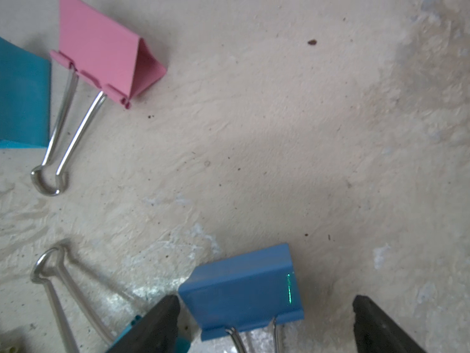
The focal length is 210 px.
Query: Which direction and how far sideways to align the fingertips with the teal metal binder clip at pixel <12, 122> (inches)? A rough figure will do.
Result: Left by 5 inches.
Query: Lateral offset, tool tip to the pink clip at pixel <107, 53> (inches)? A rough figure will do.
Result: Left by 3 inches.
Query: how far forward must the claw go to be level with the teal metal binder clip at pixel <12, 122>
Answer in inches. A rough figure will do.
Result: 2 inches.
Query: Depth to the pink clip at pixel <107, 53>, please. Answer in inches. A rough figure will do.
Result: 4 inches.
